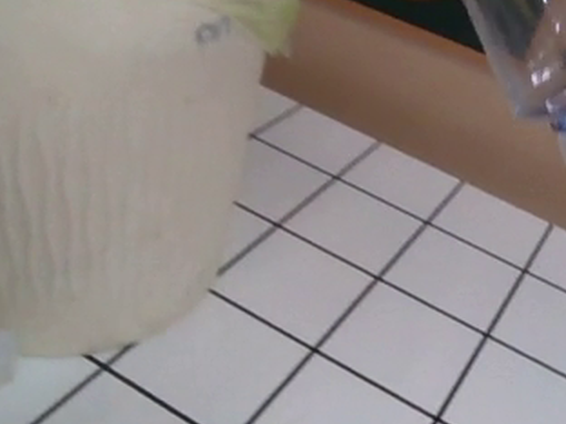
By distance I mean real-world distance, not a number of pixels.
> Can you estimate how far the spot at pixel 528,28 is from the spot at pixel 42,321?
Approximately 0.351 m
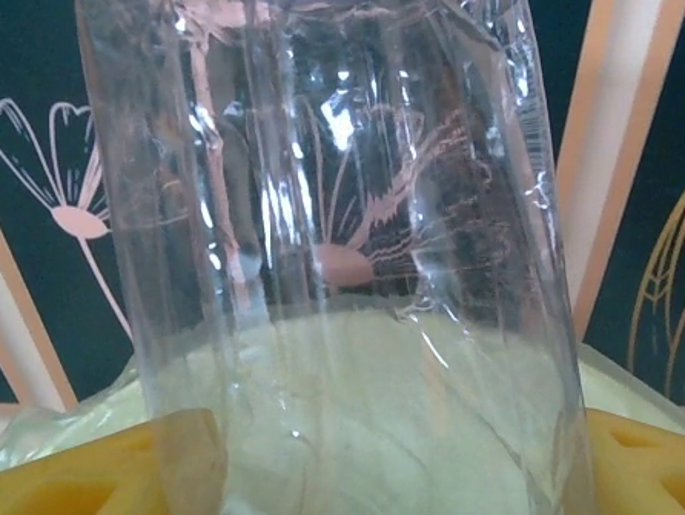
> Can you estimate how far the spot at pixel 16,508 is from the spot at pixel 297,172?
Approximately 0.060 m
